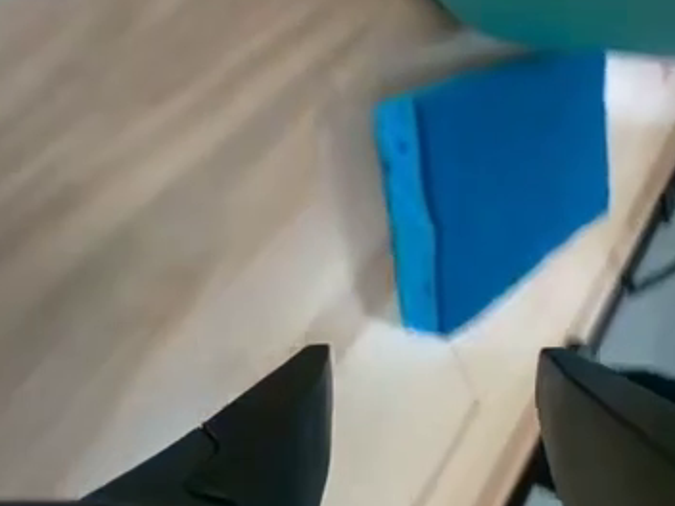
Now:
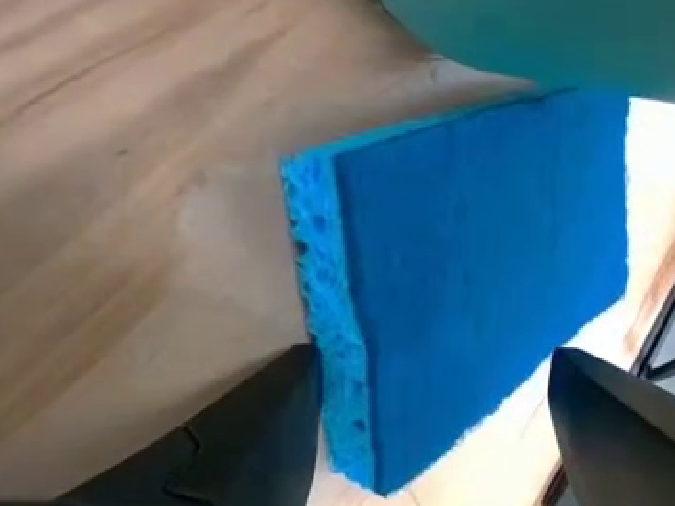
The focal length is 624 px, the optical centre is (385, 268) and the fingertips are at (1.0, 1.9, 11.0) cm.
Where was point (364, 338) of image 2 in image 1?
[433, 223]
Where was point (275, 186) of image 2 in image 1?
[364, 126]
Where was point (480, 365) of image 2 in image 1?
[507, 251]
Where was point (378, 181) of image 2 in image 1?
[442, 117]
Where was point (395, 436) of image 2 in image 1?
[452, 293]
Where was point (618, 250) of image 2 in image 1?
[600, 172]
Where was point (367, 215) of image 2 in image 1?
[435, 141]
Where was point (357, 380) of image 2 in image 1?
[427, 253]
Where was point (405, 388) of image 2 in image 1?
[459, 261]
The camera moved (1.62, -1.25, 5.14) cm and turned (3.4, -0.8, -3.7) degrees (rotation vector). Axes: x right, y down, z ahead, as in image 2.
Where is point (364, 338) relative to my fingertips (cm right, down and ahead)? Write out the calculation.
In image 1: (433, 223)
Lens distortion: small
Without the rotation = (433, 223) rotated by (-3.4, 0.8, 3.7) degrees = (443, 264)
Parallax in x = 443 - 364 = 79 px
Pixels from centre = 443 - 385 = 58 px
Depth = (focal length * move right - pixels from centre * move ahead) / parallax = (624 * 1.62 - 58 * 5.14) / 79 = (1010.88 - 298.12) / 79 = 712.76 / 79 = 9.0 cm
Right of the camera = (x - centre x) * depth / focal length = (364 - 385) * 9.0 / 624 = -0.3 cm
Down from the camera = (y - centre y) * depth / focal length = (338 - 268) * 9.0 / 624 = 1.0 cm
Offset = (right, down, depth) - fingertips = (-0.3, 1.0, 9.0) - (1.0, 1.9, 11.0) = (-1.3, -0.9, -2.0) cm
Would closing now pinch that exact spot? maybe
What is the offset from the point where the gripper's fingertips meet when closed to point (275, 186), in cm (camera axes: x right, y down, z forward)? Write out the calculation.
In image 1: (364, 126)
Lens distortion: small
Without the rotation = (364, 126) rotated by (-3.4, 0.8, 3.7) degrees = (381, 164)
Parallax in x = 381 - 275 = 106 px
Pixels from centre = 381 - 385 = -4 px
Depth = (focal length * move right - pixels from centre * move ahead) / parallax = (624 * 1.62 - (-4) * 5.14) / 106 = (1010.88 - (-20.56)) / 106 = 1031.44 / 106 = 9.7 cm
Right of the camera = (x - centre x) * depth / focal length = (275 - 385) * 9.7 / 624 = -1.7 cm
Down from the camera = (y - centre y) * depth / focal length = (186 - 268) * 9.7 / 624 = -1.3 cm
Offset = (right, down, depth) - fingertips = (-1.7, -1.3, 9.7) - (1.0, 1.9, 11.0) = (-2.7, -3.2, -1.3) cm
Would closing now pinch that exact spot? no
